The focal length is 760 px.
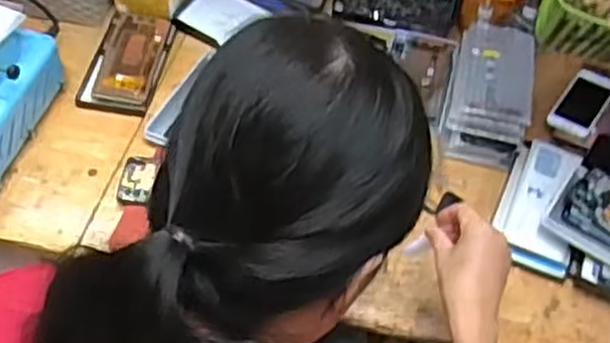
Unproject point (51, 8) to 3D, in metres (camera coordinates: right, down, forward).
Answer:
(-0.345, -0.221, 1.039)

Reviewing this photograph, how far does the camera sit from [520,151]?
3.128 feet

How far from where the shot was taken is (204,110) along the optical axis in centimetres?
43.1

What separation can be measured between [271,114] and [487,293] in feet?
1.169

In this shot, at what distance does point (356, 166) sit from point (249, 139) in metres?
0.060

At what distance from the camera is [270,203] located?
41.6 centimetres

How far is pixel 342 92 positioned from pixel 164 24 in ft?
2.237

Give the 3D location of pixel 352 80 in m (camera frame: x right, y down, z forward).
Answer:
(0.026, -0.050, 0.417)

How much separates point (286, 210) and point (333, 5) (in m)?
0.715

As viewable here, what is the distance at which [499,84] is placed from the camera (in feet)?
3.069

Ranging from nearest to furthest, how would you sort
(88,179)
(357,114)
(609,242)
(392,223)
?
(357,114)
(392,223)
(609,242)
(88,179)

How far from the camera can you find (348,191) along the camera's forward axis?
0.419 m

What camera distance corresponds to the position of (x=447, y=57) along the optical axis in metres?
1.045

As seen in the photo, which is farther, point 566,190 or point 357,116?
point 566,190

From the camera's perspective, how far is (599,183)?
0.858 m

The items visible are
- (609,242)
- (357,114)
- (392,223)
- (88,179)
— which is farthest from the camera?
(88,179)

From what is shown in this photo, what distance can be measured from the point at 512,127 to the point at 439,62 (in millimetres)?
174

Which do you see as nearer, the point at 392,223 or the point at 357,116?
the point at 357,116

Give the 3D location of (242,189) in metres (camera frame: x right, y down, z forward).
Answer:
(-0.034, 0.010, 0.415)

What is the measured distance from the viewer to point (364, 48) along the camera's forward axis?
442 mm

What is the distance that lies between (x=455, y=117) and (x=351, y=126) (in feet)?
1.825

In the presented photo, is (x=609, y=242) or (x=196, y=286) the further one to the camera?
(x=609, y=242)

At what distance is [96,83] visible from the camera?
100.5 centimetres
